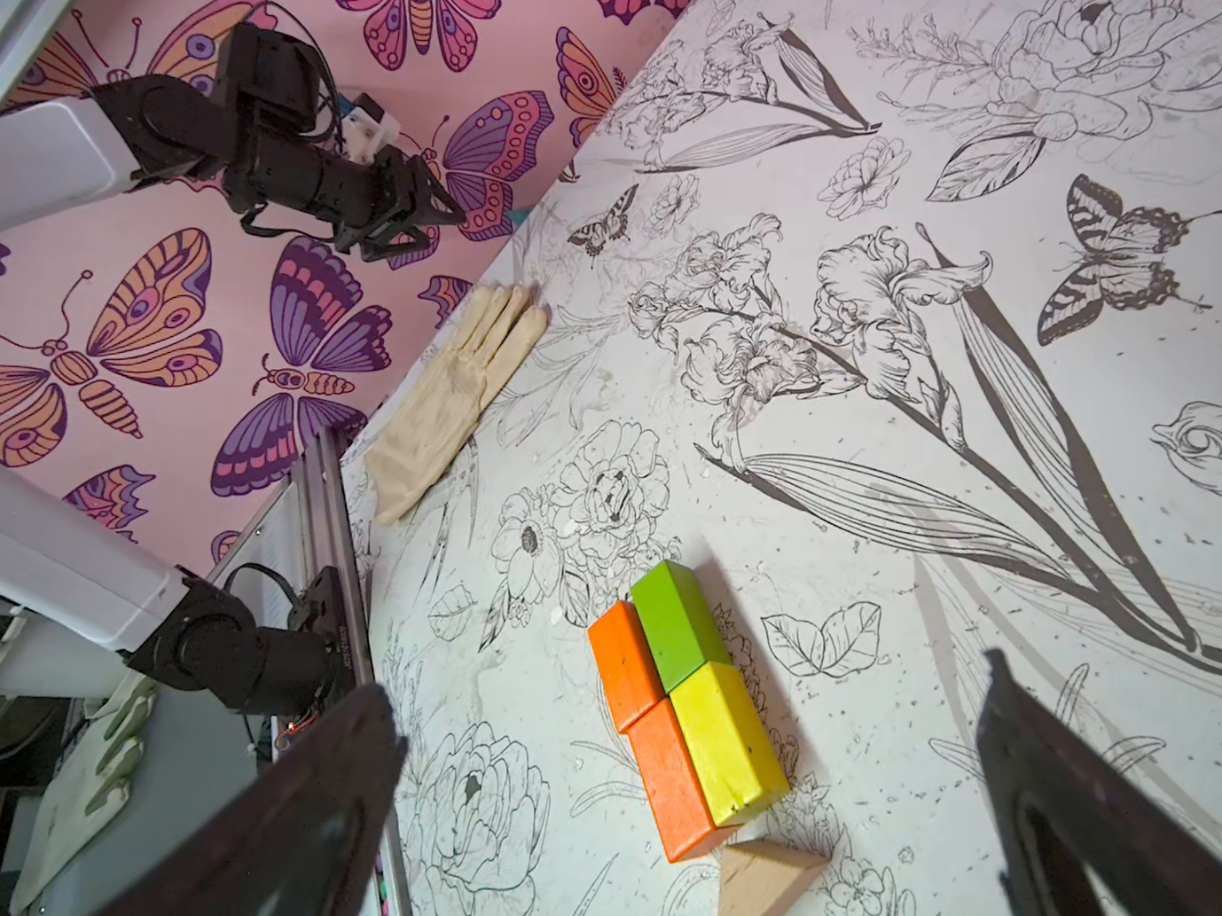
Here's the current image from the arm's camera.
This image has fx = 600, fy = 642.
Straight-line distance, the yellow brick at pixel (735, 759) to the green block at pixel (682, 634): 6.2cm.
Between the green block and the yellow brick, the nearer to the camera turns out to be the yellow brick.
In reality, the yellow brick is 3.8cm wide.
